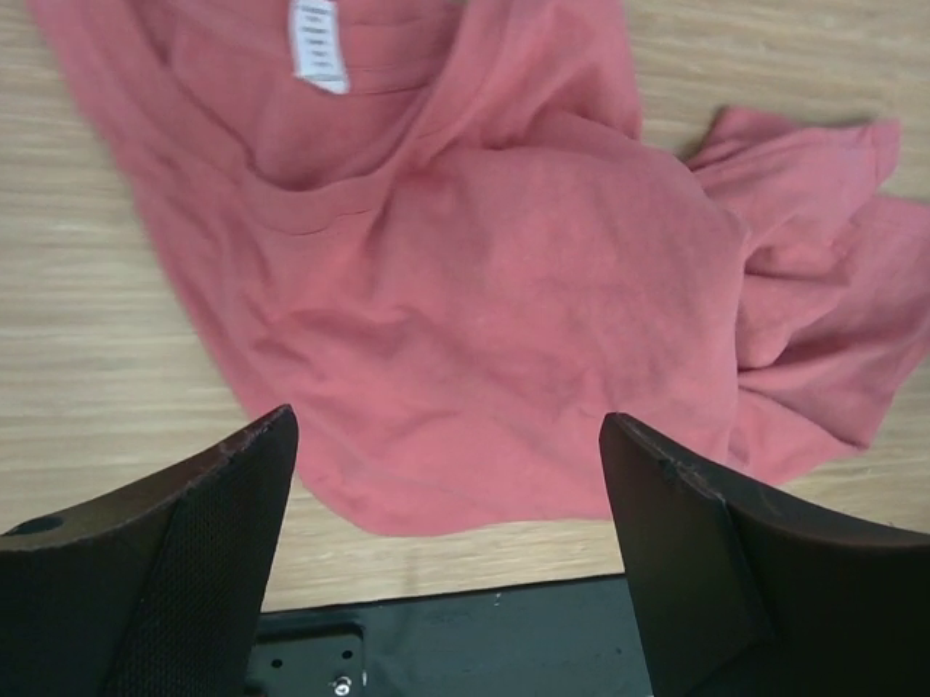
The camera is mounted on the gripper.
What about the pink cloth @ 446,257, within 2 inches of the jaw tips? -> no
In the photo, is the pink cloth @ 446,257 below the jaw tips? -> no
